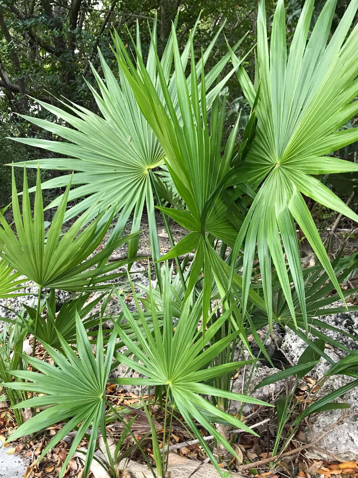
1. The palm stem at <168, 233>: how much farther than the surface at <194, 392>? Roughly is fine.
18 centimetres.
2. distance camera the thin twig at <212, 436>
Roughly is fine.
127 centimetres.
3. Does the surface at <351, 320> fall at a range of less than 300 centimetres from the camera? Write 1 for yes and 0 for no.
1
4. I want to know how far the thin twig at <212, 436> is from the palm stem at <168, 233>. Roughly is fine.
55 centimetres.
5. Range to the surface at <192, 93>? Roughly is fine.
97 centimetres.
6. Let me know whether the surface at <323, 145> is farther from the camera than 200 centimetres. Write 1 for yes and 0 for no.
0
